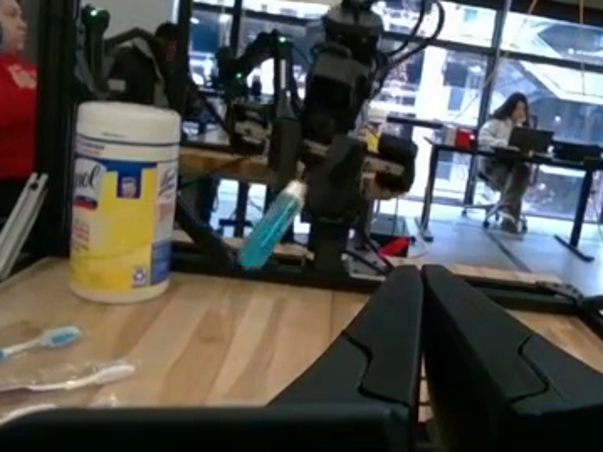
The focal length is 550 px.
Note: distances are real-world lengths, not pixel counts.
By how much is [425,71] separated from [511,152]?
111.1 centimetres

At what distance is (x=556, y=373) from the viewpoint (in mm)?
61

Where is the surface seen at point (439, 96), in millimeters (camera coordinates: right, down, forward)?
(1209, -1134, 4631)

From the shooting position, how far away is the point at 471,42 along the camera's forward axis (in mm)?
4490

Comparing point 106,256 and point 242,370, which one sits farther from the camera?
point 106,256

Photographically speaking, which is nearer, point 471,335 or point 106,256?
point 471,335

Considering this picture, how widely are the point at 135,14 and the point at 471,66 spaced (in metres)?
2.692

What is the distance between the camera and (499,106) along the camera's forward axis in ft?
14.657

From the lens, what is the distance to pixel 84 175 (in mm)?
602

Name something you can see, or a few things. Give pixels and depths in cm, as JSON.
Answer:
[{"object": "table", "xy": [272, 346], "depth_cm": 57.3}]

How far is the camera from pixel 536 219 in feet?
14.821

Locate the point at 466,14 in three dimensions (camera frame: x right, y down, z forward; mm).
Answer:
(1401, -1806, 4429)

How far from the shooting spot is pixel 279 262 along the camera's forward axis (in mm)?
773

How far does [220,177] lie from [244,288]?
42.14 inches

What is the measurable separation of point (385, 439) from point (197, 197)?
182.6 cm

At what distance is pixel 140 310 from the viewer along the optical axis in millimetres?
622

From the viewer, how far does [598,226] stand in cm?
468.2

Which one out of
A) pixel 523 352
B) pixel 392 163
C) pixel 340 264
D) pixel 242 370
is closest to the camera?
pixel 523 352
